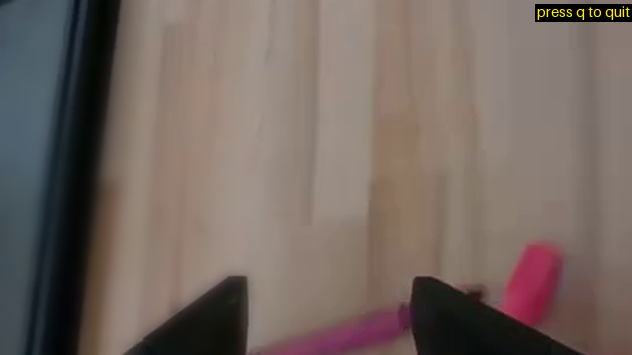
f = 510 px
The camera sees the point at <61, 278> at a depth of 24cm.
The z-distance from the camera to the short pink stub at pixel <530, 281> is 14cm.
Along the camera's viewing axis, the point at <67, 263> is 24cm out.
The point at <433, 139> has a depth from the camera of 17cm.
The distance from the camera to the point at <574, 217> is 14cm.
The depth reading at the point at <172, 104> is 24cm.
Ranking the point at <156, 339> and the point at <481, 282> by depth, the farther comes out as the point at <481, 282>.
